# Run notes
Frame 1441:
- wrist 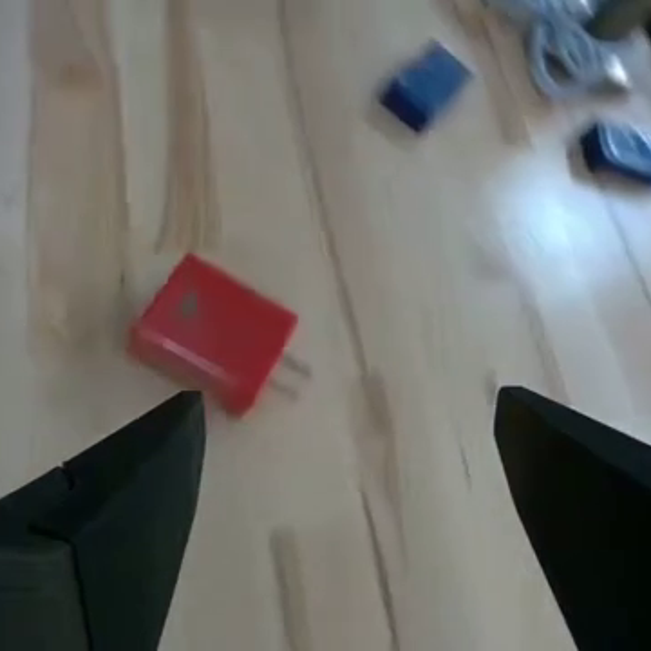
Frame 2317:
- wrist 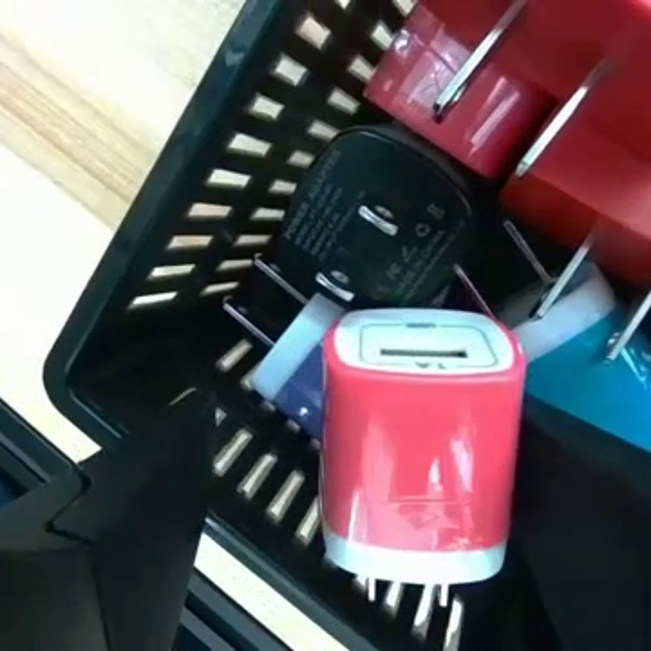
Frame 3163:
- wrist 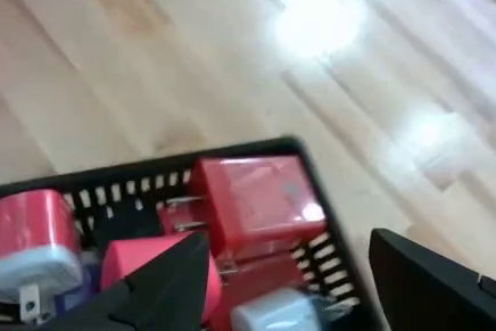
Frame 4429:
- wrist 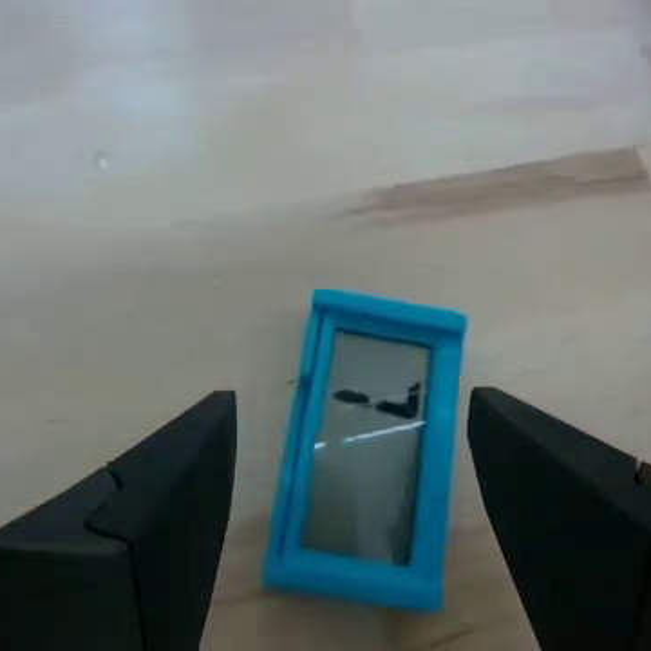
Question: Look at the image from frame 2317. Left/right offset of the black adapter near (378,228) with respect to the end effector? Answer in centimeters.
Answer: right 0.1

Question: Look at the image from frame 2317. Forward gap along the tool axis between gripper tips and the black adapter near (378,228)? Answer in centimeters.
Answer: 0.8

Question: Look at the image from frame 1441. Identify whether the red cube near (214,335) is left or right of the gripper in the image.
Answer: left

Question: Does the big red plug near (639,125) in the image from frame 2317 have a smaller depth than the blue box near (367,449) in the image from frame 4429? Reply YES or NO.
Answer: YES

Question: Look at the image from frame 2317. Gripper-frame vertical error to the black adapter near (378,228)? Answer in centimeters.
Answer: up 3.5

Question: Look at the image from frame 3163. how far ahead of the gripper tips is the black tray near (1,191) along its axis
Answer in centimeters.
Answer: 4.1

